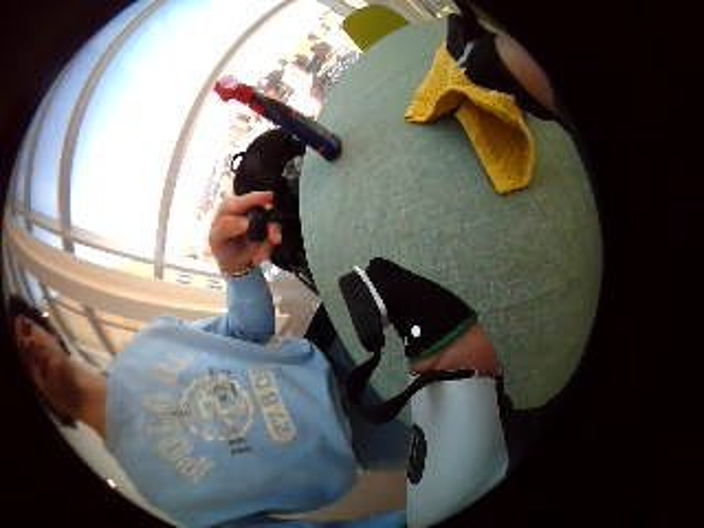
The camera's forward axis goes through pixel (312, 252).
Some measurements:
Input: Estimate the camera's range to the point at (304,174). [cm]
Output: 39.3
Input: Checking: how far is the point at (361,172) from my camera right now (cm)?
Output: 24.4
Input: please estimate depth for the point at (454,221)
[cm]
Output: 13.5
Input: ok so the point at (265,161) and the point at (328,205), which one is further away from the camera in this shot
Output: point at (265,161)
